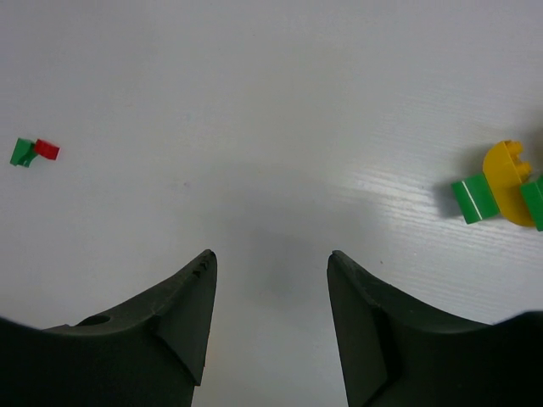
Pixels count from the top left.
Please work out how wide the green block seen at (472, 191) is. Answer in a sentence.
The green block seen at (472, 191) is approximately 2.4cm in width.

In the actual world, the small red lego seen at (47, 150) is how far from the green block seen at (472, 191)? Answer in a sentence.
The small red lego seen at (47, 150) and the green block seen at (472, 191) are 42.0cm apart.

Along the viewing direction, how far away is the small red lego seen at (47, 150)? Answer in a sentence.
The small red lego seen at (47, 150) lies at roughly 36.9cm from the camera.

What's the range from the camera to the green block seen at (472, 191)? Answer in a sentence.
The z-distance from the camera to the green block seen at (472, 191) is 23.6cm.

